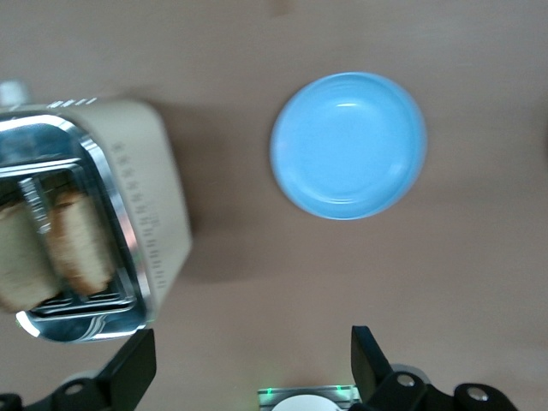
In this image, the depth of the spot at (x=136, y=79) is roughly 17.2 in.
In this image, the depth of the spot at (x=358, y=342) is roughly 5.3 in.
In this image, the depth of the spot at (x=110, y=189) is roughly 12.1 in.
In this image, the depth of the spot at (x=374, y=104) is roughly 17.2 in.
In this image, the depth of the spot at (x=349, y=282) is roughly 21.5 in.
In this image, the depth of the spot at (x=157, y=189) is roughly 15.4 in.
